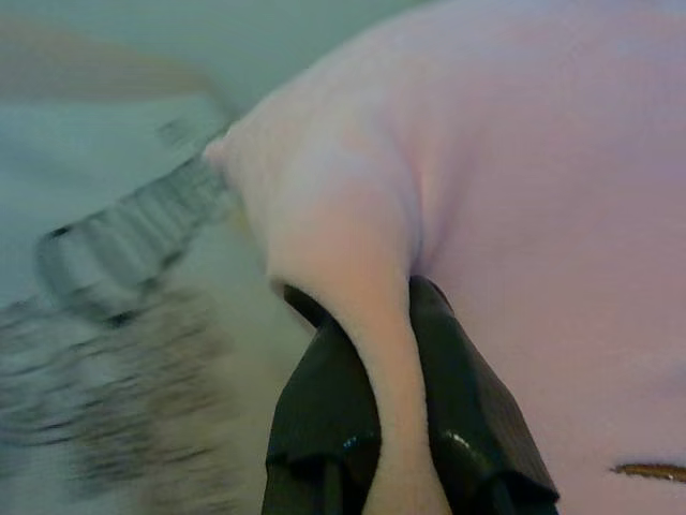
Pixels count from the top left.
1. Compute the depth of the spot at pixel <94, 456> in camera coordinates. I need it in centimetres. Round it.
The camera is 19cm from the spot at pixel <94, 456>.
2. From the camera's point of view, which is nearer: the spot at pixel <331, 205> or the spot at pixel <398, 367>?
Closer: the spot at pixel <398, 367>
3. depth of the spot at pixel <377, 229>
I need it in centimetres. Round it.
Depth: 8cm.
